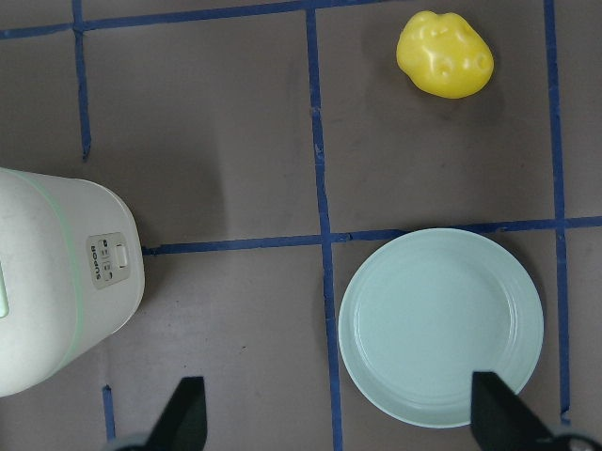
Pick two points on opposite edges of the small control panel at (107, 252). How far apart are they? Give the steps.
Real size ≈ 4.2 cm
Opposite edges: (105, 235), (112, 284)
Size in the image = √((112 - 105)² + (284 - 235)²) = 49 px
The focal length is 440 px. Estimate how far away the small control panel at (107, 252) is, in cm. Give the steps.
Depth = focal length · real size / size in the image = 440 · 4.2 / 49 = 37.7 cm
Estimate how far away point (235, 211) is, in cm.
46.3
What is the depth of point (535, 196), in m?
0.45
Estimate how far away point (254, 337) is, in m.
0.47
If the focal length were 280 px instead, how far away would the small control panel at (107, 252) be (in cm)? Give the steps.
Depth = focal length · real size / size in the image = 280 · 4.2 / 49 = 24.0 cm
